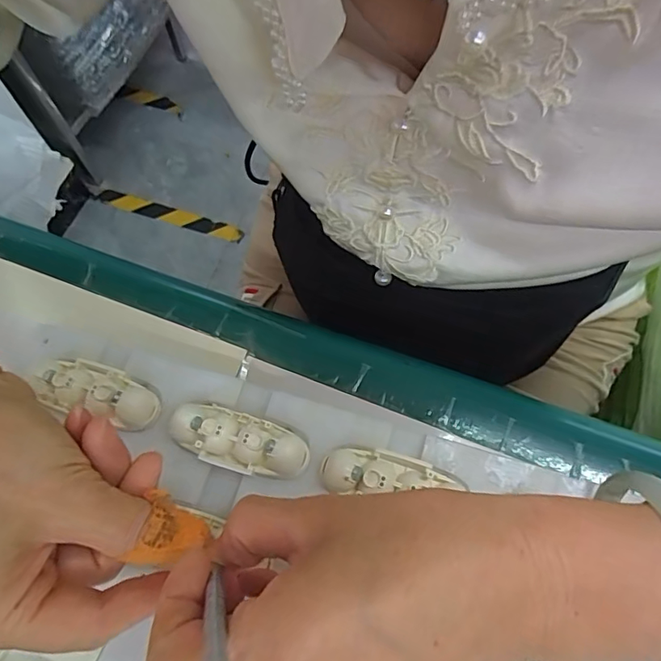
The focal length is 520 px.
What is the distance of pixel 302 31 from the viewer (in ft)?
0.61

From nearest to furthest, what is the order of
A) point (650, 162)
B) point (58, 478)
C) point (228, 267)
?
point (58, 478)
point (650, 162)
point (228, 267)

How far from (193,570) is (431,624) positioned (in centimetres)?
7.7

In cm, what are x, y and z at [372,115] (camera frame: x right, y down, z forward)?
(2.0, -10.1, 24.5)

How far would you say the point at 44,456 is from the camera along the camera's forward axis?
0.540ft

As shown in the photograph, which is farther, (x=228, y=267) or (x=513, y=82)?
(x=228, y=267)

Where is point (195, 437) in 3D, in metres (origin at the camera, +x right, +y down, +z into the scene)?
(-0.059, 0.047, 0.227)

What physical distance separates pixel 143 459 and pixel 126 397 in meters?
0.05

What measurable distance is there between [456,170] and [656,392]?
319mm

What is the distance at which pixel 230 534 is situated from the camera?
7.10 inches

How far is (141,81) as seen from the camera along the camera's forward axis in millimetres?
1496

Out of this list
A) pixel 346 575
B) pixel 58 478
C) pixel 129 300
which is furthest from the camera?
pixel 129 300

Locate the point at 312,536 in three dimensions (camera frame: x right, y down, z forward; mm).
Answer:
(-6, 63, 160)

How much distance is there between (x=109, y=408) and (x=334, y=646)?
0.512ft

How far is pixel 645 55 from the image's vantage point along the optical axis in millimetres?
185

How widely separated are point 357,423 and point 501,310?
0.538ft

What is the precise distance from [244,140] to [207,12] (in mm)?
1246

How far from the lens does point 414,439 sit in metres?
0.23

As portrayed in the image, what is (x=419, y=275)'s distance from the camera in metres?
0.28

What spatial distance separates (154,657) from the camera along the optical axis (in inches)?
5.49

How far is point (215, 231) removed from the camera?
1.30 metres

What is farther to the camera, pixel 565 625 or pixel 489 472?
pixel 489 472

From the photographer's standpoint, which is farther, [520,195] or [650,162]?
[520,195]
